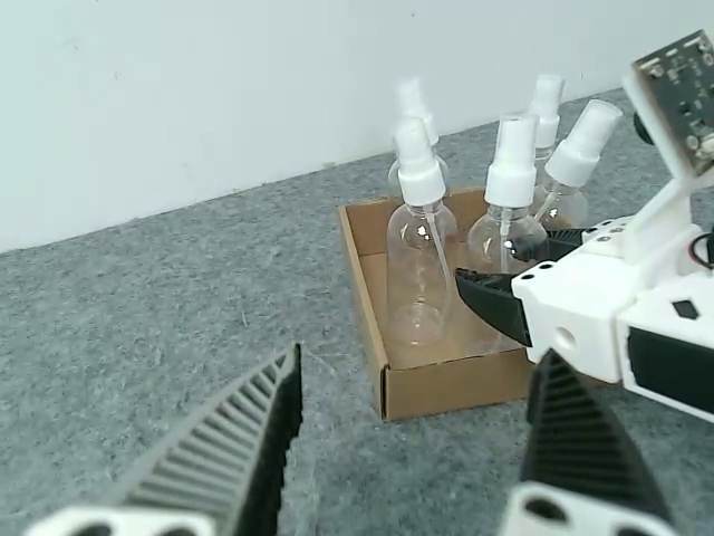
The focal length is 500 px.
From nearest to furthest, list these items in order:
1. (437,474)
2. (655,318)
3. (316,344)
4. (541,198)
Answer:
(655,318) < (437,474) < (541,198) < (316,344)

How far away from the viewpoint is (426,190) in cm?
26.3

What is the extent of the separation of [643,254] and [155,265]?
0.358 metres

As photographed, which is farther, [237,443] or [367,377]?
[367,377]

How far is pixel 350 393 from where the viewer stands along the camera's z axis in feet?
1.016

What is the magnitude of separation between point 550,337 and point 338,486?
139 millimetres

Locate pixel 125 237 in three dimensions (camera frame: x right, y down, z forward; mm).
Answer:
(-207, -29, 453)

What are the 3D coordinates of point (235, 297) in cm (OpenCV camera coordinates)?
(-9.1, 2.1, 38.3)

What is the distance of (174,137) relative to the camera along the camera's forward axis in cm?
45.0

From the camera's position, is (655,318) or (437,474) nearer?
(655,318)

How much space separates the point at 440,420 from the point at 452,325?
0.076m

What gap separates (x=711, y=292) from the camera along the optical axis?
17.2 centimetres

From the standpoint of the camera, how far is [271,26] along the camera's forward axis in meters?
0.431

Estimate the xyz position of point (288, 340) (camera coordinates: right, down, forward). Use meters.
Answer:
(-0.046, 0.048, 0.346)

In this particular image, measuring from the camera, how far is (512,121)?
23.0cm

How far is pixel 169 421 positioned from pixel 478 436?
0.596 ft

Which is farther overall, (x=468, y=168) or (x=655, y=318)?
(x=468, y=168)

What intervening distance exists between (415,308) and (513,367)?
72 mm

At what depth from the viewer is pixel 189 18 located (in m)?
0.401

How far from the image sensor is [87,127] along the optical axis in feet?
1.369

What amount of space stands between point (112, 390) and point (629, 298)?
29.8 centimetres

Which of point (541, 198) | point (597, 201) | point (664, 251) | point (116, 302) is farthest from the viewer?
point (597, 201)

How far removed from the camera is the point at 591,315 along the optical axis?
17.9cm
